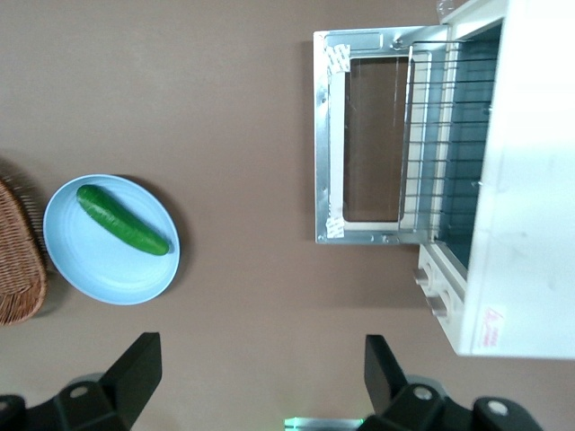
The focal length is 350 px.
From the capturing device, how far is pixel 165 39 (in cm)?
47.8

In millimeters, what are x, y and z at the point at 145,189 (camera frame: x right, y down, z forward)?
(-231, -43, 548)

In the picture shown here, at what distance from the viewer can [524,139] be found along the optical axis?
29.4cm

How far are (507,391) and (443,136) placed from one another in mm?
502

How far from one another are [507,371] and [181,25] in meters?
0.778

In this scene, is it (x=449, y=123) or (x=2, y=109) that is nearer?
(x=449, y=123)

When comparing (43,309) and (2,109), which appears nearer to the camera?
(2,109)

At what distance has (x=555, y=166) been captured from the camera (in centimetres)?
29.8

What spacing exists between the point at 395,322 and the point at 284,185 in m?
0.309

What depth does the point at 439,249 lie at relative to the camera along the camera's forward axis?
0.437 metres

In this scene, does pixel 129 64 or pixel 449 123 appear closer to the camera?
pixel 449 123

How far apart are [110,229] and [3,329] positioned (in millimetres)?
362

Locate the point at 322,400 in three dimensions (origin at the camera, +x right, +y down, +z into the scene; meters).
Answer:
(0.061, 0.358, 0.665)

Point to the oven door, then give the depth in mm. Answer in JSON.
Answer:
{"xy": [325, 162], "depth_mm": 481}

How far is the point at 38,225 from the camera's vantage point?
577mm

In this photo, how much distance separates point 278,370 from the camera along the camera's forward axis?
2.126 feet

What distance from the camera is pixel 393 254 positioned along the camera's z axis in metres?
0.560

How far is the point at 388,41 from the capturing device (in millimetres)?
426
